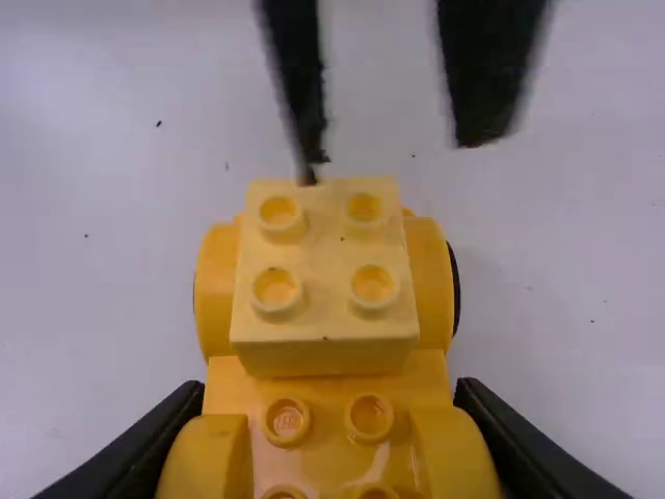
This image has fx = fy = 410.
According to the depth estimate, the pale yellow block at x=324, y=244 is 0.077 m from the camera.
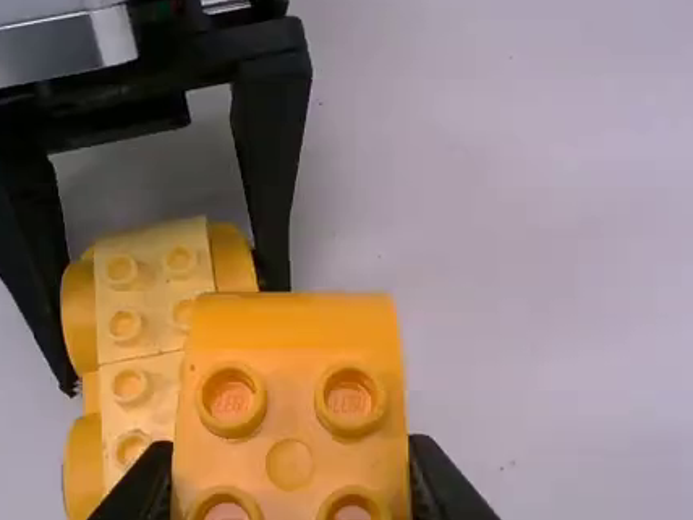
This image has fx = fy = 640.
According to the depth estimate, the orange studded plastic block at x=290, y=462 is 0.083 m from the camera.
